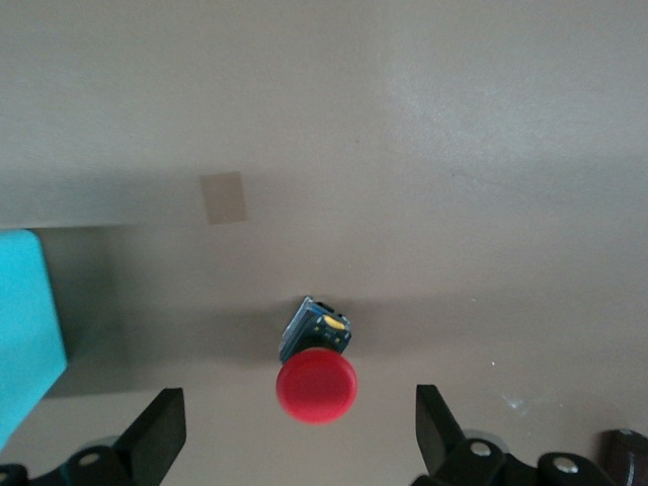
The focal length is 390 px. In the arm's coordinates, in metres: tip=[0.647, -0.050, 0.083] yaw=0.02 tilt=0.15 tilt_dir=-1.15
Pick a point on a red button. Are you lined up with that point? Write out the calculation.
Red button: pixel (317, 375)
Spot straight below the gripper: (302, 374)
Gap right in the picture ≈ 0.007 m
Gap up in the picture ≈ 0.000 m
Picture right, in the arm's axes = (cos(yaw), sin(yaw)) = (cos(0.02), sin(0.02)) = (1.000, 0.020)
Picture up, in the arm's axes = (-sin(yaw), cos(yaw)) = (-0.020, 1.000)
Move = gap right * picture right + gap up * picture up = 0.007 * (1.000, 0.020) + 0.000 * (-0.020, 1.000) = (0.007, 0.000) m
New position = tip + move = (0.647, -0.050) + (0.007, 0.000) = (0.654, -0.050) m
Distance to move = sqrt(0.007^2 + 0.000^2) = 0.007 m
Lined up (within 0.02 m)? 0.007 < 0.02, so yes
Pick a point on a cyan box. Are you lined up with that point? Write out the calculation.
Cyan box: pixel (27, 324)
Spot straight below the gripper: (302, 374)
Gap right in the picture ≈ -0.149 m
Gap up in the picture ≈ 0.011 m
Picture right, in the arm's axes = (cos(yaw), sin(yaw)) = (cos(0.02), sin(0.02)) = (1.000, 0.020)
Picture up, in the arm's axes = (-sin(yaw), cos(yaw)) = (-0.020, 1.000)
Move = gap right * picture right + gap up * picture up = -0.149 * (1.000, 0.020) + 0.011 * (-0.020, 1.000) = (-0.149, 0.008) m
New position = tip + move = (0.647, -0.050) + (-0.149, 0.008) = (0.498, -0.042) m
Distance to move = sqrt((-0.149)^2 + 0.008^2) = 0.149 m
Lined up (within 0.02 m)? 0.149 >= 0.02, so no
